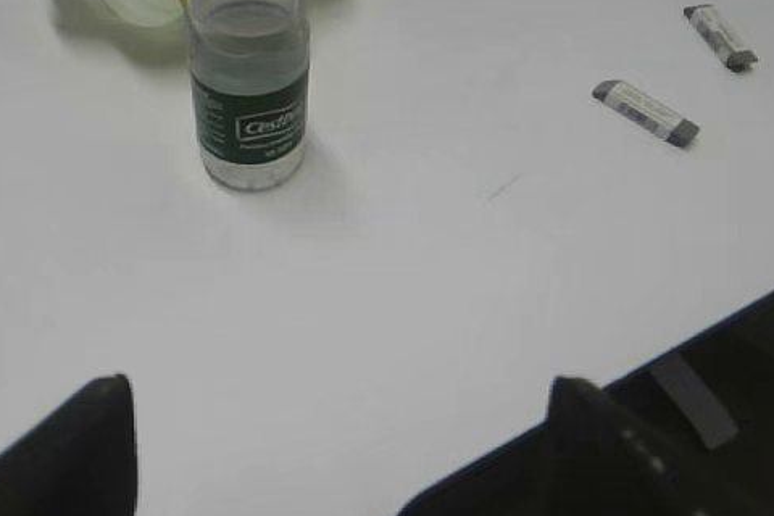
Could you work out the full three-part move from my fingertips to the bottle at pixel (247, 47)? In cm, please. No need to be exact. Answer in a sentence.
To touch the bottle at pixel (247, 47), the robot must shift its gripper 4 cm left, 2 cm up and 26 cm forward.
